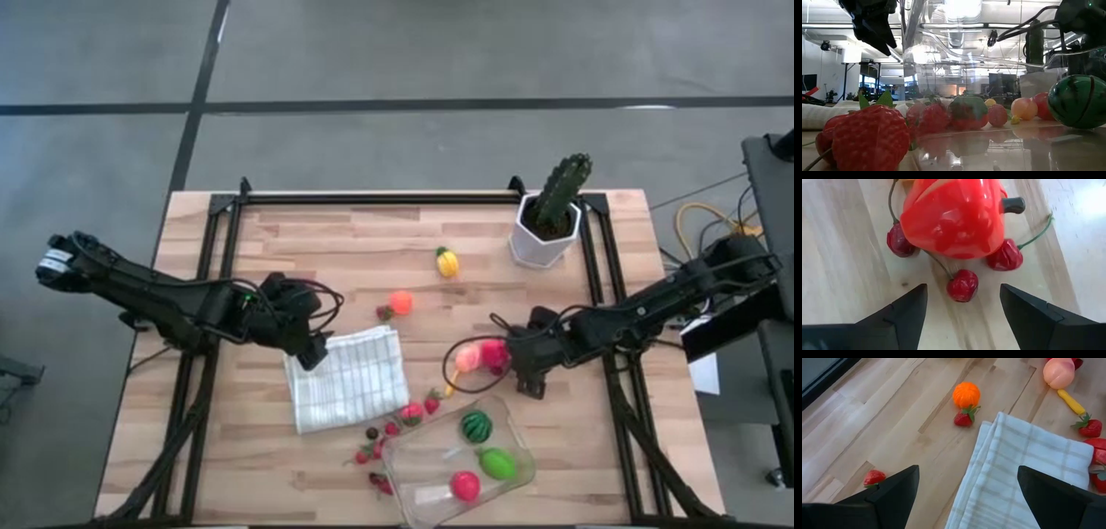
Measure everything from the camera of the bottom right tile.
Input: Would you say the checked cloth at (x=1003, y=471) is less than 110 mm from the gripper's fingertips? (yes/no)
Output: No
